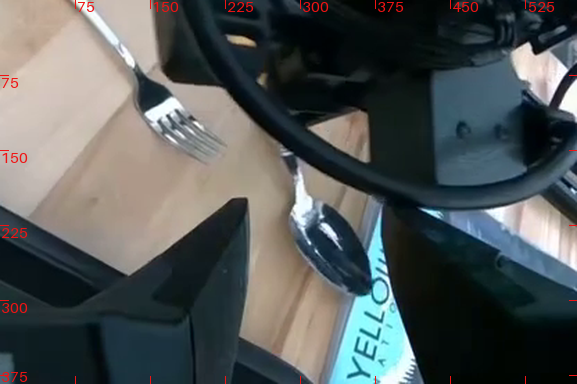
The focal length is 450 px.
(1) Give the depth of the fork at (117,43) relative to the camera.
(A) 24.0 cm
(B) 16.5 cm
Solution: A
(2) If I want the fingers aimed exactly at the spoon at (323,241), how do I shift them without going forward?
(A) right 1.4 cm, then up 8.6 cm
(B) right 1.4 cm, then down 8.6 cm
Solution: B
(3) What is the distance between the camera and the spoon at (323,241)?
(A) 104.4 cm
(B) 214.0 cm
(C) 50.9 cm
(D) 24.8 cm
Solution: D
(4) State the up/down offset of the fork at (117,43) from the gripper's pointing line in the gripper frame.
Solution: up 1.8 cm
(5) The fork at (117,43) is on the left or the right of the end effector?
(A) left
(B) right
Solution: A
